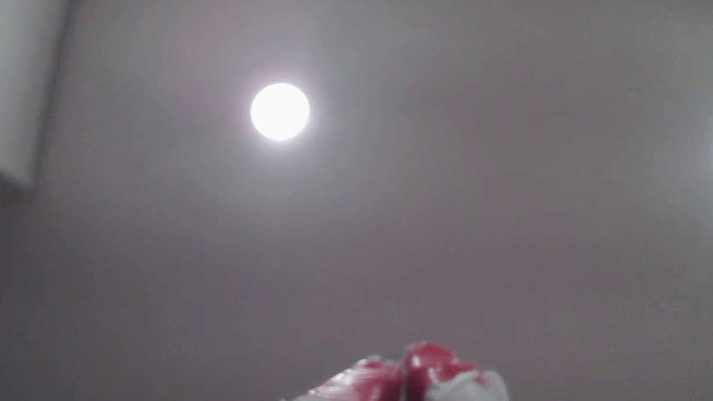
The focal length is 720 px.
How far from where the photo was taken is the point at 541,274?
0.855 meters

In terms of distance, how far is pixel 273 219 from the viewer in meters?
0.859

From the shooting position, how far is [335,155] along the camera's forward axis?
880 millimetres

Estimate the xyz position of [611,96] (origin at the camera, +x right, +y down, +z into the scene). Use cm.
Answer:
(35.2, -14.6, 91.5)

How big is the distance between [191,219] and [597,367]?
1.780 ft

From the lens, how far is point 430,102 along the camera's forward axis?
0.901 m

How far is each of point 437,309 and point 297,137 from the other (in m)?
0.273

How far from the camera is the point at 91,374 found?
2.659ft

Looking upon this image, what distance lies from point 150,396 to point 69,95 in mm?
417

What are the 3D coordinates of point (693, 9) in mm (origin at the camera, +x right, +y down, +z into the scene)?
(534, -307, 963)

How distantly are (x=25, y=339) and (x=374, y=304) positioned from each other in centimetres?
45.4

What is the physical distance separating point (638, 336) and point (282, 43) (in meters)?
0.604

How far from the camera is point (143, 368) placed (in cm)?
81.5

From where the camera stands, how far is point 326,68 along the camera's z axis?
0.908 m

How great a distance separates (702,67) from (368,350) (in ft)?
2.126

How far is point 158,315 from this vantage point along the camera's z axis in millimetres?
829

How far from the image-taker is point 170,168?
869 millimetres

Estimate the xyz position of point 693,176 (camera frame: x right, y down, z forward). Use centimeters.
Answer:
(47.5, -3.7, 89.4)
